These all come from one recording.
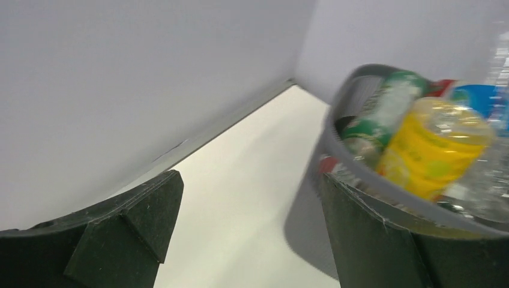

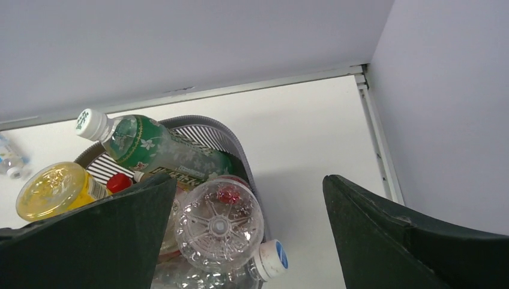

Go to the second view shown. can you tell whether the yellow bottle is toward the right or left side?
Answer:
left
